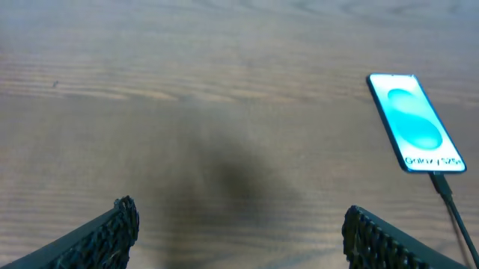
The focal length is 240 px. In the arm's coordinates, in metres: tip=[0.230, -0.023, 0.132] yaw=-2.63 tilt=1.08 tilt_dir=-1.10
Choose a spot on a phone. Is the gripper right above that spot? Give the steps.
Phone: at (426, 152)
Going straight down, the gripper lands at: (225, 267)
Offset right in the picture ≈ 0.233 m
Offset up in the picture ≈ 0.123 m
Picture right, in the arm's axes = (cos(yaw), sin(yaw)) = (cos(-2.63), sin(-2.63)) = (-0.872, -0.490)
Picture up, in the arm's axes = (-sin(yaw), cos(yaw)) = (0.490, -0.872)
Move = offset right × picture right + offset up × picture up = 0.233 × (-0.872, -0.490) + 0.123 × (0.490, -0.872) = (-0.143, -0.221) m
Goal = tip + move = (0.230, -0.023) + (-0.143, -0.221) = (0.087, -0.244) m
Length of the move = √((-0.143)² + (-0.221)²) = 0.263 m
Lined up (within 0.02 m)? 0.263 ≥ 0.02, so no
